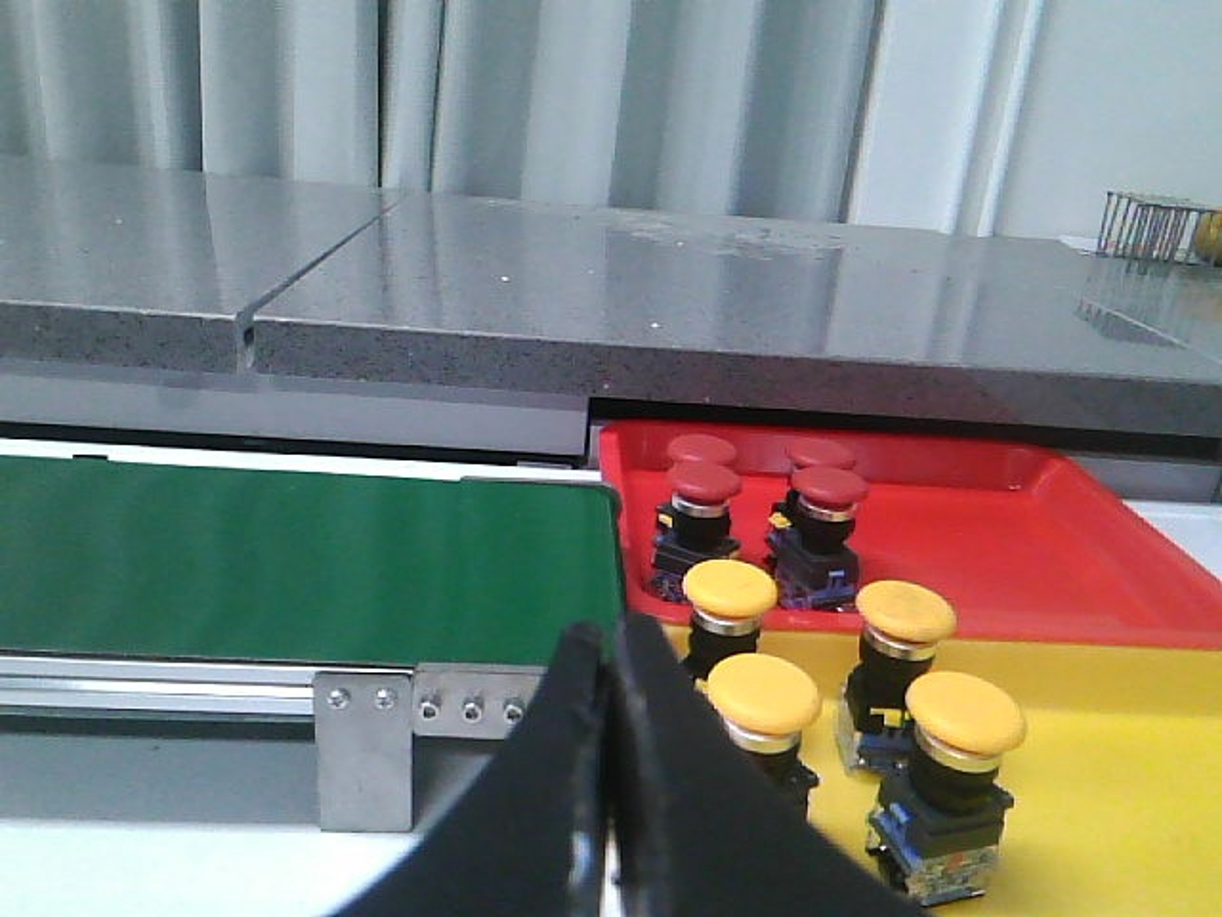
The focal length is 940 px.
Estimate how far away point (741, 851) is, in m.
0.068
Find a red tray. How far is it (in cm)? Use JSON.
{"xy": [1003, 526], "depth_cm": 61.4}
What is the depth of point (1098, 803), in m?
0.382
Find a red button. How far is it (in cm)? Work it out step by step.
Position in the image: (701, 482)
Opposite edges: (668, 480), (739, 487)
Size in the image = √((739 - 668)² + (487 - 480)²) = 71 px
Physical size ≈ 3.5 cm
Depth = focal length · physical size / size in the image = 940 · 3.5 / 71 = 46.3 cm
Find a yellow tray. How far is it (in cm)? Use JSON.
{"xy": [1114, 822], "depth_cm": 37.2}
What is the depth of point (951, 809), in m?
0.317
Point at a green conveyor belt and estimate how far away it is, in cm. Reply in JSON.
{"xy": [149, 562], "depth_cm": 36.9}
